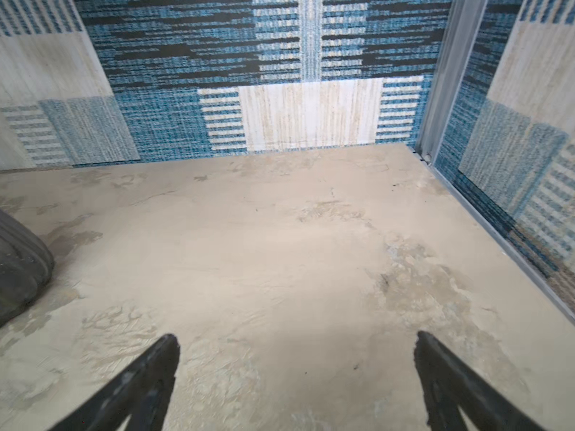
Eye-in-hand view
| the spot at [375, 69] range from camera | 400 mm |
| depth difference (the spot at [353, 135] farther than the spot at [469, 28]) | 122 mm |
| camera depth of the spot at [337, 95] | 421 mm |
